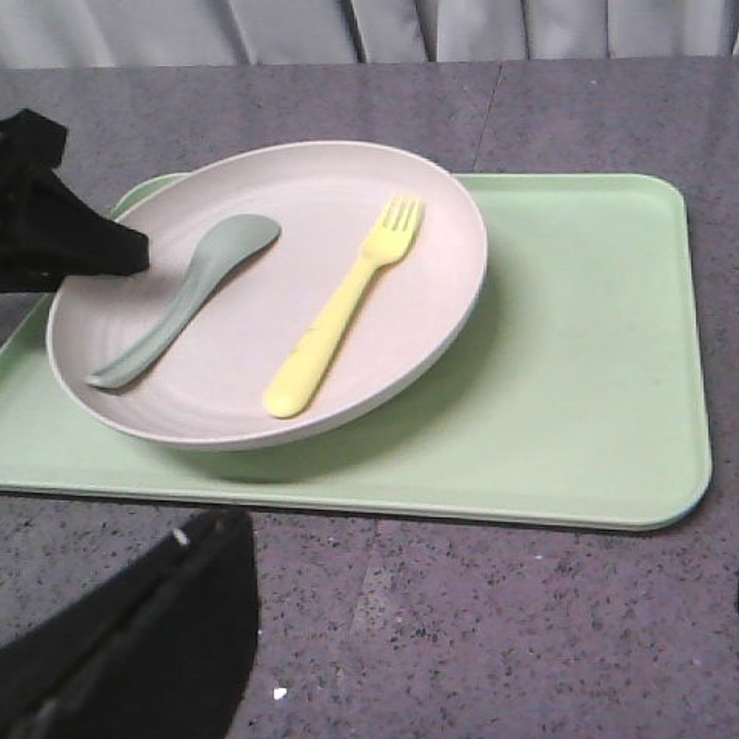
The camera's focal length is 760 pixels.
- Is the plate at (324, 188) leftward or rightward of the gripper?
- Left
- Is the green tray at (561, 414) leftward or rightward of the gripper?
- Right
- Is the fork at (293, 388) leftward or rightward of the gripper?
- Left
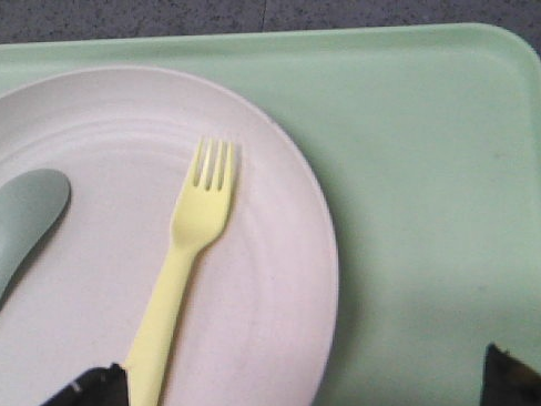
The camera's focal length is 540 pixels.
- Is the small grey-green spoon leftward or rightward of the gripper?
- Left
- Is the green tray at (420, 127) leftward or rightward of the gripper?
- Right
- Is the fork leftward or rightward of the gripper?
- Left
